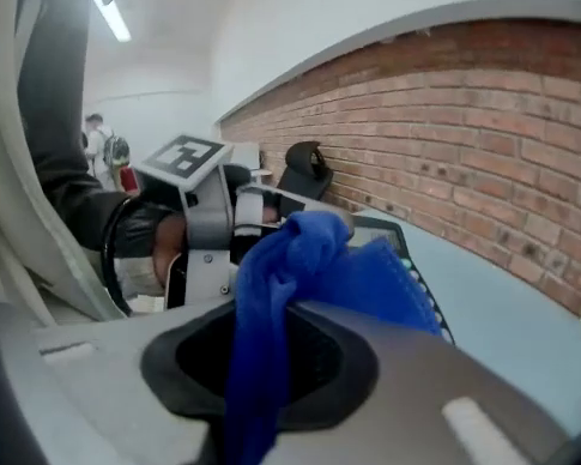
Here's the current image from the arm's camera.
Measured from the camera, is the spot at pixel [227, 128] farther than the spot at pixel [364, 180]? Answer: yep
If I drew a straight line from the spot at pixel [227, 128] to the spot at pixel [377, 150], how long would it be? Tell me briefly. Answer: About 282.3 centimetres apart.
From this vantage point, how far off is the spot at pixel [369, 102]? Tell me briefly. Answer: It's roughly 62.3 centimetres from the lens.
How far off is the spot at pixel [207, 79] from whoever took this picture? Tell me briefly. Answer: Somewhere near 255.4 centimetres.
